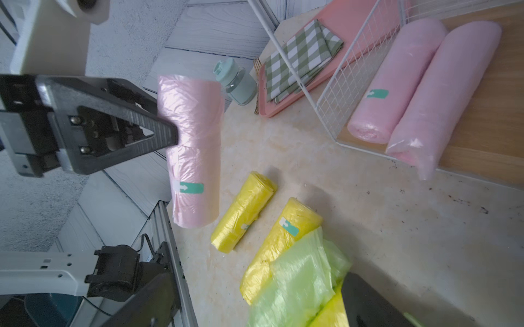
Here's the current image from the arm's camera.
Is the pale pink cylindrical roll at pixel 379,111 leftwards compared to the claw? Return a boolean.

False

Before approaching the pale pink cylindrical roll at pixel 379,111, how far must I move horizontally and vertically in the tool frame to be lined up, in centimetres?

Right by 13.2 centimetres, up by 5.5 centimetres.

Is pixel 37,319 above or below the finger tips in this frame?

Below.

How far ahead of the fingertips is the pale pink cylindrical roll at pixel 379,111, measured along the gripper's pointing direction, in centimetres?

Approximately 14.8 centimetres.

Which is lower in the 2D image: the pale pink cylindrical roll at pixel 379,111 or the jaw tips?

The jaw tips.

